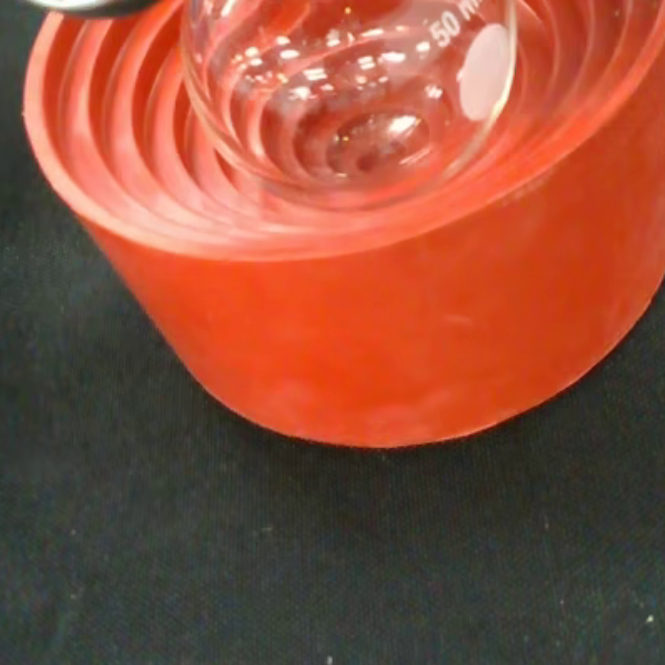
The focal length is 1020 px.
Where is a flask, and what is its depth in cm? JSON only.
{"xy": [350, 72], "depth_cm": 14.5}
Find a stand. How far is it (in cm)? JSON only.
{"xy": [416, 321], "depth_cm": 13.2}
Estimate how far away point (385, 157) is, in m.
0.151
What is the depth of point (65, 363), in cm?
18.6
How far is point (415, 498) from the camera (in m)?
0.154
